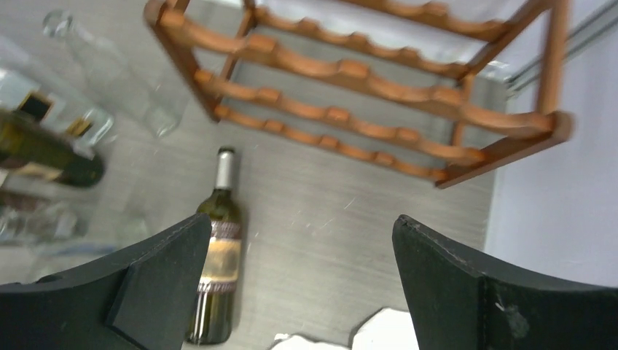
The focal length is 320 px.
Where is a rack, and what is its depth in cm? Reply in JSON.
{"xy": [537, 129], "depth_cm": 30.5}
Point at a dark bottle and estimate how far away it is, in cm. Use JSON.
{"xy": [209, 332], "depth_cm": 43.3}
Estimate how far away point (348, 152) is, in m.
0.539
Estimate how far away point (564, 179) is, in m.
0.452
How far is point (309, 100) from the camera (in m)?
0.583
